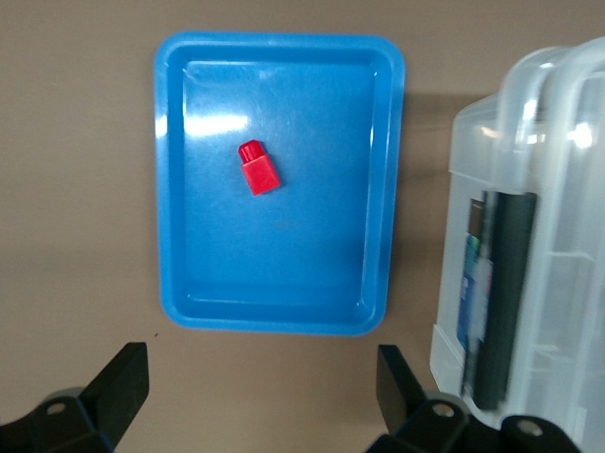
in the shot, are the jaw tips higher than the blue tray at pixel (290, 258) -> no
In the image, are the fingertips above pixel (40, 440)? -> yes
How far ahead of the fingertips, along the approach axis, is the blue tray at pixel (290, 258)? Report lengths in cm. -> approximately 30.6cm
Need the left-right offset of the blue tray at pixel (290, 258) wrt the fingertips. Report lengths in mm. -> right by 15mm
